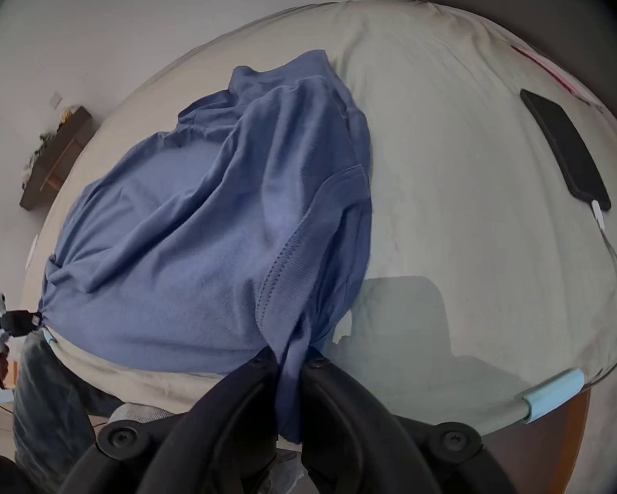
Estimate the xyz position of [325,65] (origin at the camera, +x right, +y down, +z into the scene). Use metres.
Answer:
(0.027, -0.235, 0.231)

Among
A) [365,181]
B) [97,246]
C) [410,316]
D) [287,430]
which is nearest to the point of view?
[287,430]

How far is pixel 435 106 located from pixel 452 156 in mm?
71

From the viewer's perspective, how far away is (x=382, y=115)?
0.178 meters

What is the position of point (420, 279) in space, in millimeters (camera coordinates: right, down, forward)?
(66, 18, 121)

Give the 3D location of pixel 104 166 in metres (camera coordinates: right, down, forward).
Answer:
(-0.493, -0.204, 0.374)

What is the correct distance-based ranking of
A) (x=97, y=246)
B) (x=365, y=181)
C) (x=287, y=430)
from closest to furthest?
(x=287, y=430)
(x=365, y=181)
(x=97, y=246)

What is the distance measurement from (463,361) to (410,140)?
160 mm

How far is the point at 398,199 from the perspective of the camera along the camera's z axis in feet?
0.471

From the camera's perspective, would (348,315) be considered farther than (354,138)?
No

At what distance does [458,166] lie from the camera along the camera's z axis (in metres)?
0.138

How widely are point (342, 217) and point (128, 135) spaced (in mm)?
606

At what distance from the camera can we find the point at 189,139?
23.6cm

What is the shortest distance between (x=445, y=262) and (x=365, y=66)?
0.266 m

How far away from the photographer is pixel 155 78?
0.809 m

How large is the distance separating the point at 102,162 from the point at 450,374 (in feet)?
2.491

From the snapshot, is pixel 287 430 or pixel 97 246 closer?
pixel 287 430

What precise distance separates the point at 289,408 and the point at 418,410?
73 millimetres

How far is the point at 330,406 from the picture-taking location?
0.063m

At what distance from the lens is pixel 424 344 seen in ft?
0.350

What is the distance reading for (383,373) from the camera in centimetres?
10.7

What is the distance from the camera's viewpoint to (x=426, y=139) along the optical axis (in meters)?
0.155

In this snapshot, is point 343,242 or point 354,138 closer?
point 343,242
